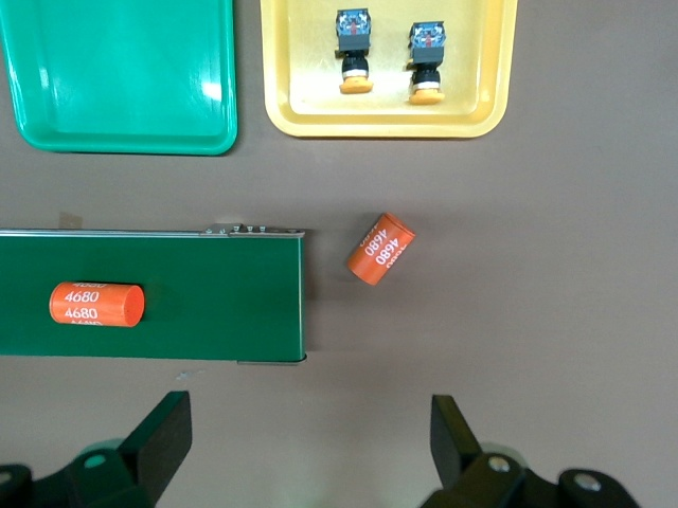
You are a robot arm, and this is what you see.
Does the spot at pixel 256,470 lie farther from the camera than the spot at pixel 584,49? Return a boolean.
true

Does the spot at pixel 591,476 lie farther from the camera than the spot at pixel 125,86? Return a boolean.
false

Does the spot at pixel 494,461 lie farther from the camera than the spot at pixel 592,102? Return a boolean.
false

